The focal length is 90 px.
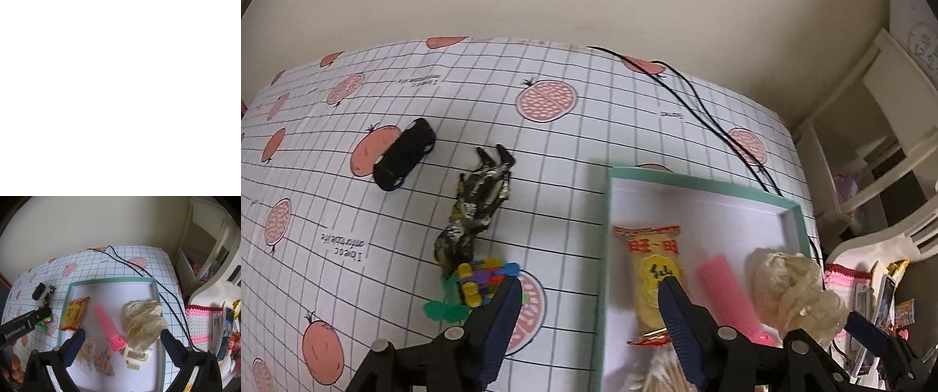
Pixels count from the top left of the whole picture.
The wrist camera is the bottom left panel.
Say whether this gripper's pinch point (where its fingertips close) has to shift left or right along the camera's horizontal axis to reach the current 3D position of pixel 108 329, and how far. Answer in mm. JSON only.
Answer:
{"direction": "left", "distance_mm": 28}

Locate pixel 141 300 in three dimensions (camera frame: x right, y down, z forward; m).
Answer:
(0.051, 0.002, 0.233)

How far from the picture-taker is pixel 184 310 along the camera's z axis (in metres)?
0.218

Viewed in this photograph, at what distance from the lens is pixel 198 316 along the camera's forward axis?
0.209m

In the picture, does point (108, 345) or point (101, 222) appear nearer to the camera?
point (108, 345)

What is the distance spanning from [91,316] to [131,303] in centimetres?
10.2

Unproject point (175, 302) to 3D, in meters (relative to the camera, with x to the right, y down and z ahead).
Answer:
(0.150, 0.006, 0.228)

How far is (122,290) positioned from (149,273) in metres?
0.107

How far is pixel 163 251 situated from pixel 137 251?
124mm

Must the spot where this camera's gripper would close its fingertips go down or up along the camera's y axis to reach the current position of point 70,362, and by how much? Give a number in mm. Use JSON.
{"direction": "down", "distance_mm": 20}

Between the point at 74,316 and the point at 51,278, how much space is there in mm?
260

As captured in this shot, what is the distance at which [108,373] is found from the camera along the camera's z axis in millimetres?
157

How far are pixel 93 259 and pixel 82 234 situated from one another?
0.143 metres

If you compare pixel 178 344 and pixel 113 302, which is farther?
pixel 113 302

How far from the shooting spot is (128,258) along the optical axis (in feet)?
1.024

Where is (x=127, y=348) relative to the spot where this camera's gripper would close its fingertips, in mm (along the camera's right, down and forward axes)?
(10, 56, 31)

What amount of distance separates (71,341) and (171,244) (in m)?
0.511

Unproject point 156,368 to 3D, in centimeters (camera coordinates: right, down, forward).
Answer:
(7.8, 15.4, 15.6)

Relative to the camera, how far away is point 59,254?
36.1 centimetres

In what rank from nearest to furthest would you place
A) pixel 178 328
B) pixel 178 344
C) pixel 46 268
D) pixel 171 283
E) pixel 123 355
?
pixel 178 344 < pixel 123 355 < pixel 178 328 < pixel 171 283 < pixel 46 268

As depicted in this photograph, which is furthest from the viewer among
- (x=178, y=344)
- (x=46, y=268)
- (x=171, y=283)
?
(x=46, y=268)

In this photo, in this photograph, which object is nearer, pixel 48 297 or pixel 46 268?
pixel 48 297

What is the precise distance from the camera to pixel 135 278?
9.54 inches

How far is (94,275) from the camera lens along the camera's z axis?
0.933ft

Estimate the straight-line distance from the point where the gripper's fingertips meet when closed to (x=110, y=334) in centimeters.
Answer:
5.7

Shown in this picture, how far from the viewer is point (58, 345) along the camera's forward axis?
0.166 meters

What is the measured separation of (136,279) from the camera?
24.3 centimetres
